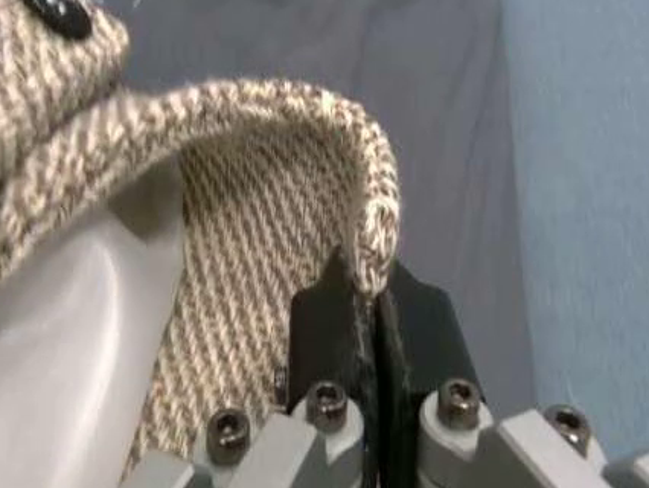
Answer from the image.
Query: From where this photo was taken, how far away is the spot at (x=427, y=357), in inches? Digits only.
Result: 4
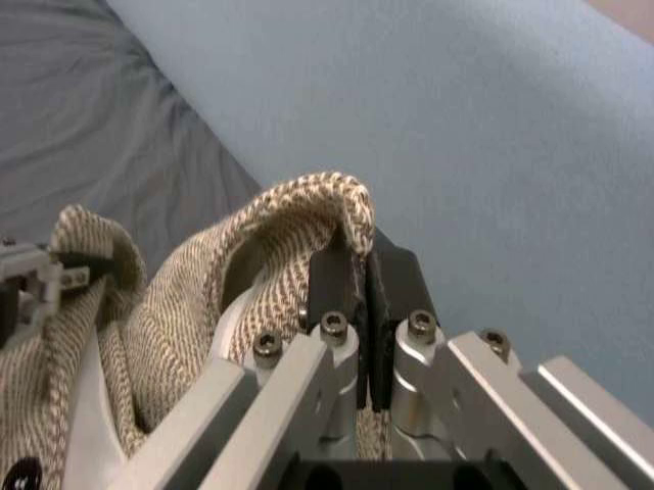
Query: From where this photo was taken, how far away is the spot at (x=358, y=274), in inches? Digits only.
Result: 4
